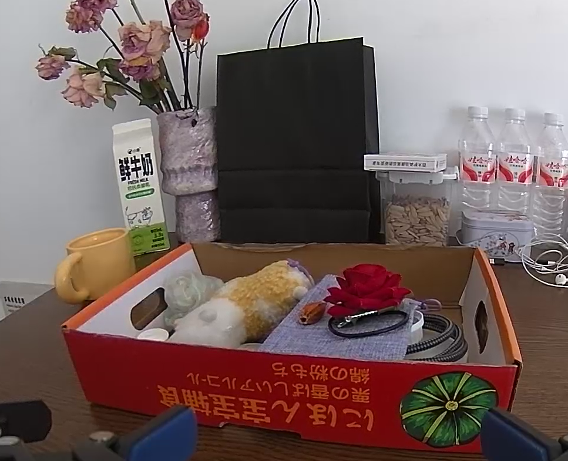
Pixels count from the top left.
Input: What depth would a depth sensor at the camera report for the red cardboard box at column 292, row 394 (meters)? Answer in a sentence.
Output: The red cardboard box at column 292, row 394 appears at a camera distance of 0.254 metres.
Input: What depth would a depth sensor at the camera report for the plush toy at column 245, row 312 (meters)? Answer in a sentence.
Output: The plush toy at column 245, row 312 appears at a camera distance of 0.370 metres.
Input: What depth would a depth sensor at the camera report for the point at column 143, row 419 (meters)? Answer in a sentence.
Output: The point at column 143, row 419 appears at a camera distance of 0.301 metres.
Input: What depth would a depth sensor at the camera report for the point at column 291, row 254 (meters)? Answer in a sentence.
Output: The point at column 291, row 254 appears at a camera distance of 0.476 metres.
Input: What depth would a depth sensor at the camera report for the point at column 128, row 187 (meters)? Answer in a sentence.
Output: The point at column 128, row 187 appears at a camera distance of 0.719 metres.
Input: What depth would a depth sensor at the camera report for the point at column 532, row 212 (meters)? Answer in a sentence.
Output: The point at column 532, row 212 appears at a camera distance of 0.617 metres.
